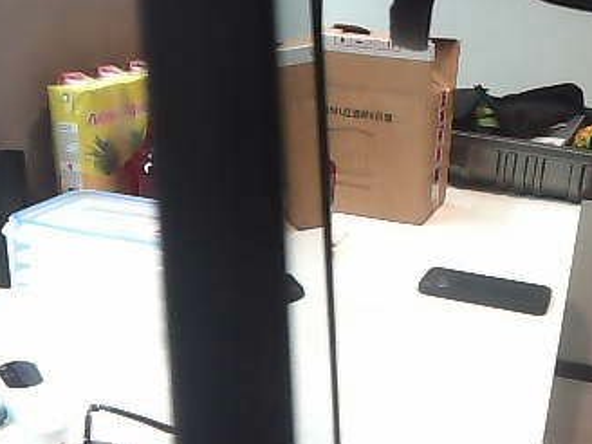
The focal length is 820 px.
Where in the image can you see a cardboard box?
[383,136]

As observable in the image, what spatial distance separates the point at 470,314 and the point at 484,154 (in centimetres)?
60.3

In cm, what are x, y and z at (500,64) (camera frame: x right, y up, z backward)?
(54.7, 42.3, -214.3)

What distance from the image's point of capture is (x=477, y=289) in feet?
3.42

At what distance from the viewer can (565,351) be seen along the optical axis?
7.631 feet

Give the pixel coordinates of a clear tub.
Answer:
(87, 235)

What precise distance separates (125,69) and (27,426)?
2.002 feet

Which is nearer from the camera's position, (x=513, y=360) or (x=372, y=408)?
(x=372, y=408)

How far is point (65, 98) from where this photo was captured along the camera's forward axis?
1.05m

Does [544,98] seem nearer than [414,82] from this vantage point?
No

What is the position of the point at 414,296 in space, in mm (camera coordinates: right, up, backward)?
(150, -95, -1030)

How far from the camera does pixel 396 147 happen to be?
1.30 meters

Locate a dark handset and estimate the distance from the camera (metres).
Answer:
[482, 291], 1.043 metres

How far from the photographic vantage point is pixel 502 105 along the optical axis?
1674 millimetres

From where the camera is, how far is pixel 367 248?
119.9 cm

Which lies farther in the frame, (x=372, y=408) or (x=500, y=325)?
(x=500, y=325)

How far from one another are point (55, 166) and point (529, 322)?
63.8 cm

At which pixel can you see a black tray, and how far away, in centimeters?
(545, 154), 146.1 centimeters

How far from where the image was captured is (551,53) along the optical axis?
209.3 centimetres

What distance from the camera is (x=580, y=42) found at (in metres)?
2.06

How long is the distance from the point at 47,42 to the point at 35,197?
199 millimetres
